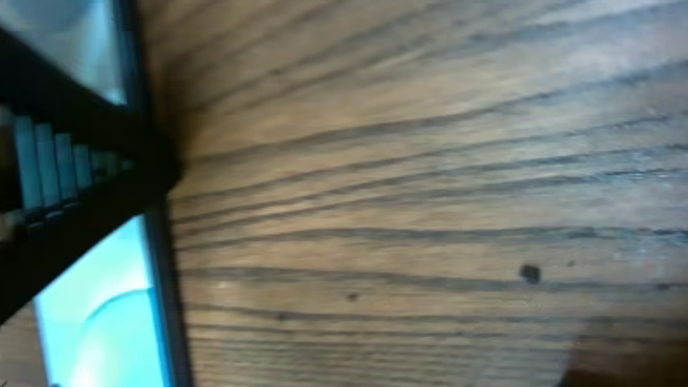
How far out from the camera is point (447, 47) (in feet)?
0.364

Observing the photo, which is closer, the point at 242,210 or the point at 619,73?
the point at 619,73

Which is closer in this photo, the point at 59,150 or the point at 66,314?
the point at 59,150

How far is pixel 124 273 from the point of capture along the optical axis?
6.48 inches

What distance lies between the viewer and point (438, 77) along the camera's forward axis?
4.43 inches

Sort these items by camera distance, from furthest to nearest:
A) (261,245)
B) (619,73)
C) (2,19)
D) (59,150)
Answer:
(2,19), (261,245), (59,150), (619,73)

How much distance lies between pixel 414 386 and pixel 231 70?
3.41 inches

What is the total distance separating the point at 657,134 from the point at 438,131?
0.119ft

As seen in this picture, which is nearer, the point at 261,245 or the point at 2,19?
the point at 261,245

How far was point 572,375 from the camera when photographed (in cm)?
10.6

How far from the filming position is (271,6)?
0.432 ft

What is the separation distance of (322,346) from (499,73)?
0.241 feet

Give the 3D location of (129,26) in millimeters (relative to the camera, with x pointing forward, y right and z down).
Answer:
(154, -61, -47)

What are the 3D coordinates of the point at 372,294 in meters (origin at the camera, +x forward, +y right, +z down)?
(0.127, 0.006, 0.022)

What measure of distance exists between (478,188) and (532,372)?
0.118 ft

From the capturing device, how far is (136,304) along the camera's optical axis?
0.536 feet

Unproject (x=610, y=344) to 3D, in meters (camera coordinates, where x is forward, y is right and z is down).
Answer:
(0.102, 0.045, 0.026)

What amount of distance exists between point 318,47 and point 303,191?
33mm

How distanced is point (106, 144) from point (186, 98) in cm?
3.1

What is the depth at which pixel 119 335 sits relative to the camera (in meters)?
0.170

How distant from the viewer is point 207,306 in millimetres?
156

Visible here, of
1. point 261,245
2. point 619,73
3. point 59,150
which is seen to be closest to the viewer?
point 619,73

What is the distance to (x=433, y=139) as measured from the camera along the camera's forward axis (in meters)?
0.115
